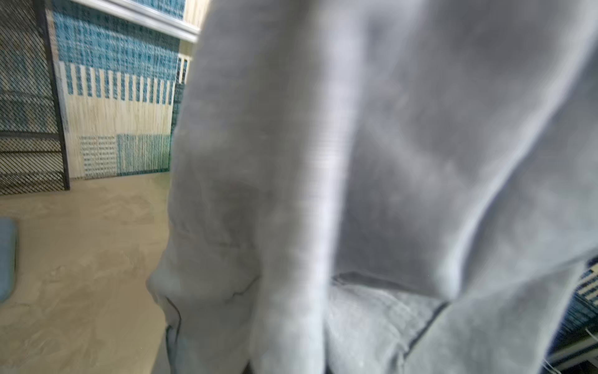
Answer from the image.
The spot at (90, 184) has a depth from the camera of 51 cm.
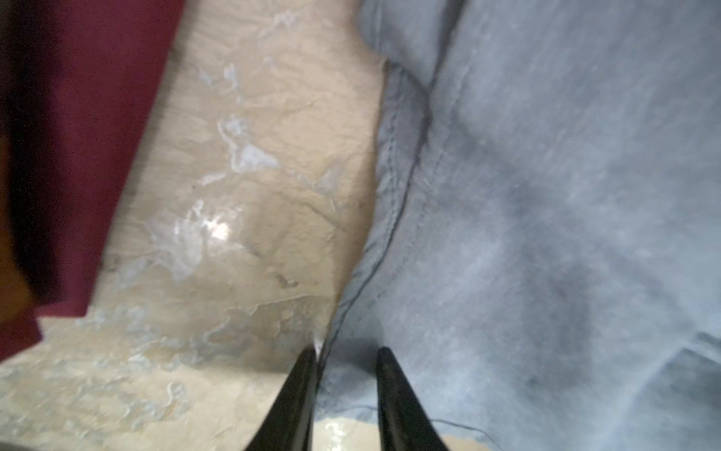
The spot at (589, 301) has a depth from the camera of 8 cm.
